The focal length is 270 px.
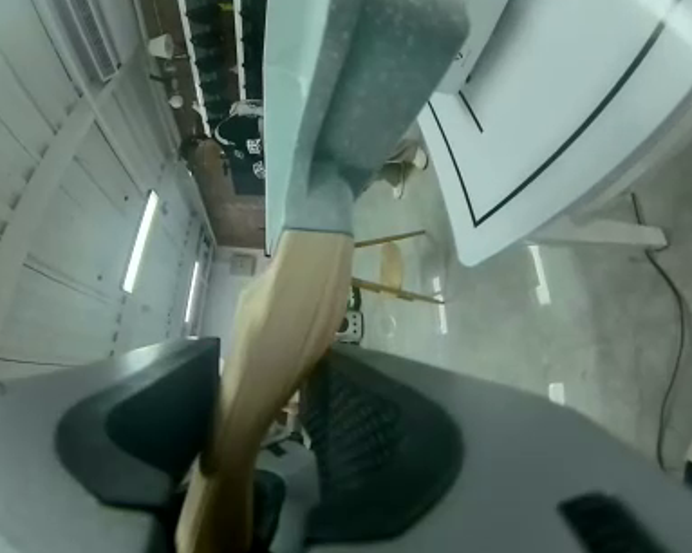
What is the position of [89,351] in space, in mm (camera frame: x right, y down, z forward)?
(-2581, 983, 2101)

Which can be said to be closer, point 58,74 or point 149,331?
point 58,74

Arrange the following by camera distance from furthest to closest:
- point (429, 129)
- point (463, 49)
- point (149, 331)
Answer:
point (149, 331), point (429, 129), point (463, 49)

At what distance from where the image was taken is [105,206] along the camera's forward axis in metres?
2.041

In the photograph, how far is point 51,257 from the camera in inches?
54.93

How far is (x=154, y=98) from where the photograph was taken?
2.259 meters

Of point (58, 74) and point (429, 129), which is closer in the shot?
point (429, 129)

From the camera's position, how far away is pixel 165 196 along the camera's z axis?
3.415m

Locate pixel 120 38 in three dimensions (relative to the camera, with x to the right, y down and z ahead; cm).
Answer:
(-183.3, -200.0, 119.9)

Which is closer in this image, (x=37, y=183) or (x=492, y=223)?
(x=492, y=223)

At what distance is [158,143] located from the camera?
2.927 metres

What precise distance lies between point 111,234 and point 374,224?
9.619ft

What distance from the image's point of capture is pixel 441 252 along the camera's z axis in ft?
5.915

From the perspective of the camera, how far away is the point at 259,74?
1.816 m

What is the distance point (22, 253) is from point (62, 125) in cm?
112.7

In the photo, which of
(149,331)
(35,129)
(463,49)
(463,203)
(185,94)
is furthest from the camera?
(149,331)

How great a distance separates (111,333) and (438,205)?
11.951 feet

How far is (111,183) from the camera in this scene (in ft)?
6.688

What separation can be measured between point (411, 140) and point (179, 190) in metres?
3.901

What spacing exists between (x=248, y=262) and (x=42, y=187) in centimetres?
374.7

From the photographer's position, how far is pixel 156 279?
364.4 centimetres

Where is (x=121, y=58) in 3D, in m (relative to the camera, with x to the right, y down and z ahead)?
(-1.888, -1.881, 1.335)

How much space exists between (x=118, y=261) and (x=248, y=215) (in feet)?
8.395
